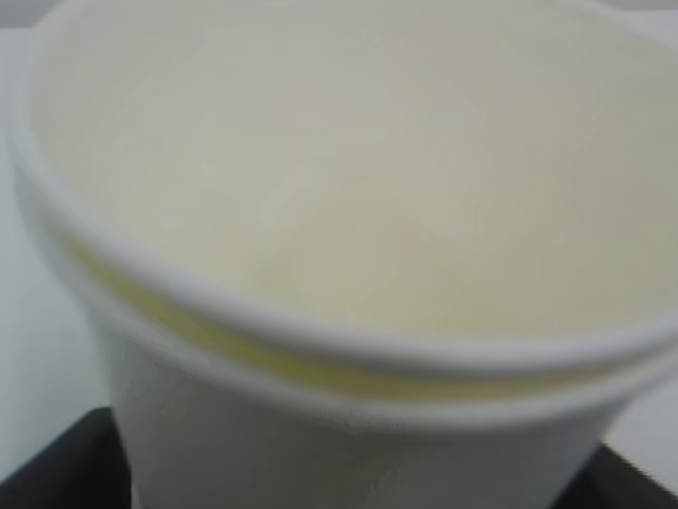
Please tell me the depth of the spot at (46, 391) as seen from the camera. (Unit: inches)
5.7 inches
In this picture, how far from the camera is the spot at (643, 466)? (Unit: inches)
5.8 inches
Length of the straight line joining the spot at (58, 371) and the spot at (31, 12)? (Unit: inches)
7.8 inches
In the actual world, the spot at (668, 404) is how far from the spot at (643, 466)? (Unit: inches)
0.8 inches
